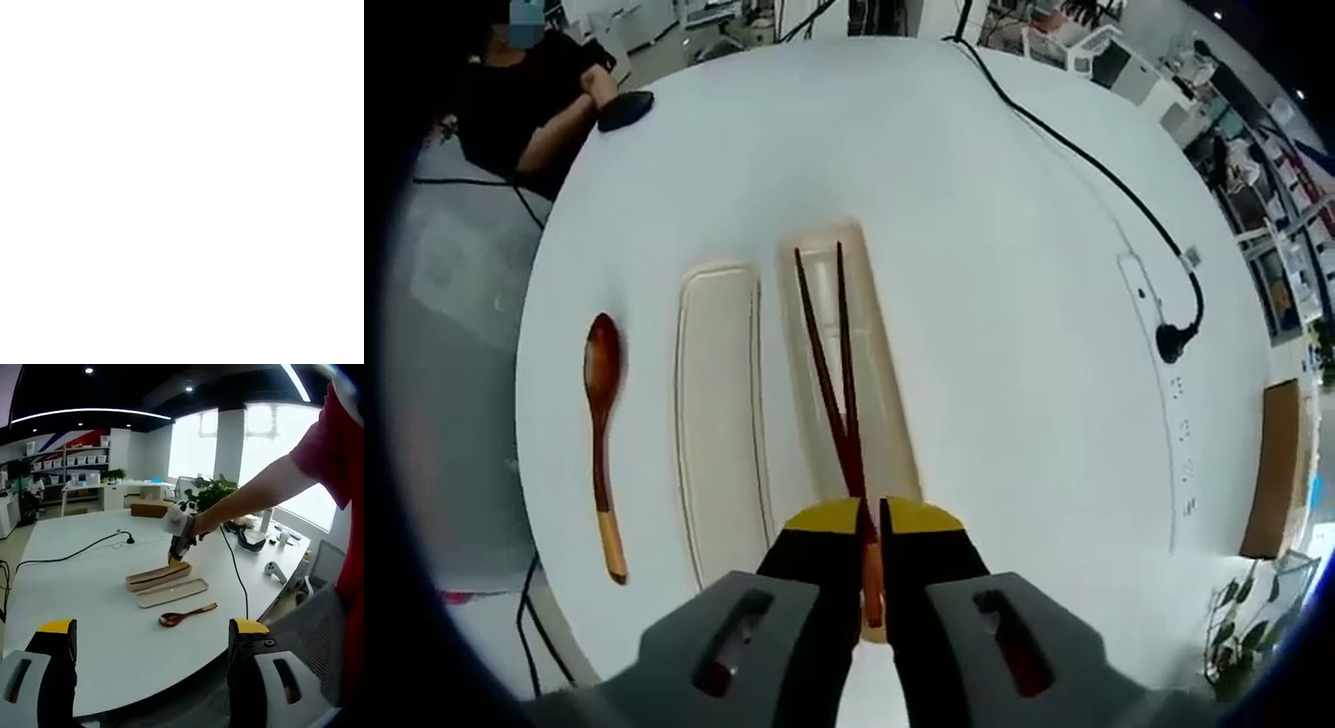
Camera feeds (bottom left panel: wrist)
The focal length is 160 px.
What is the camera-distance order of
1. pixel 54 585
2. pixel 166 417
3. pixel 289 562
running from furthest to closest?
pixel 166 417, pixel 289 562, pixel 54 585

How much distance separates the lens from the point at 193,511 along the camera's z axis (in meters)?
1.068

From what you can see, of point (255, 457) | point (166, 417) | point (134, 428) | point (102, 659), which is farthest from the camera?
point (134, 428)

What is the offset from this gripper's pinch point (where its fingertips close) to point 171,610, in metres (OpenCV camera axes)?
(-0.004, 0.124, 0.287)

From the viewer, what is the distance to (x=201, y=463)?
356.8 centimetres

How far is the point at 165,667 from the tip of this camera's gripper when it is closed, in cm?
24.3

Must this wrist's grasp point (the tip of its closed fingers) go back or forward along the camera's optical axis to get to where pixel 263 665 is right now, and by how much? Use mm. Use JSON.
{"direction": "back", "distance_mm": 67}

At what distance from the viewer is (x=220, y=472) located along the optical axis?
10.038 ft

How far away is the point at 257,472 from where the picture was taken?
2441 millimetres

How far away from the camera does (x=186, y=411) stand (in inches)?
132.04

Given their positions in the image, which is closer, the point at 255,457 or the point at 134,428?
the point at 255,457

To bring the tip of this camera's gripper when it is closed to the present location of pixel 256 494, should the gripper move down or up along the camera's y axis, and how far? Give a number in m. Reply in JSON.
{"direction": "up", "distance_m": 0.167}

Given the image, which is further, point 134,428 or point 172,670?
point 134,428

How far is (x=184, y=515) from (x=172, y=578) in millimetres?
224

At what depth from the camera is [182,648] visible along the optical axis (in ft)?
1.017

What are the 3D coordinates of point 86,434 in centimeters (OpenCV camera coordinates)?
(-325.3, -409.4, 399.2)

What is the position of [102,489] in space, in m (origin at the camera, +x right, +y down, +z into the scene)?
(-1.579, -1.152, 2.836)

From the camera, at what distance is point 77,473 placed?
165.55 inches

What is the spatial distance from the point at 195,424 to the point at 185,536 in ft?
14.308

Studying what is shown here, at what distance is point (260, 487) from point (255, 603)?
363 mm

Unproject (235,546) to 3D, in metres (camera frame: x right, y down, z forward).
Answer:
(0.298, 0.006, 0.859)

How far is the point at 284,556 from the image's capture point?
2.855 ft

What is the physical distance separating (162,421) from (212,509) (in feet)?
18.886

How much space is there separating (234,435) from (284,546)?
104.93 inches

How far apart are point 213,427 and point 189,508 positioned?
10.716 feet

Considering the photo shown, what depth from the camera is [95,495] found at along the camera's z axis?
4.480 meters
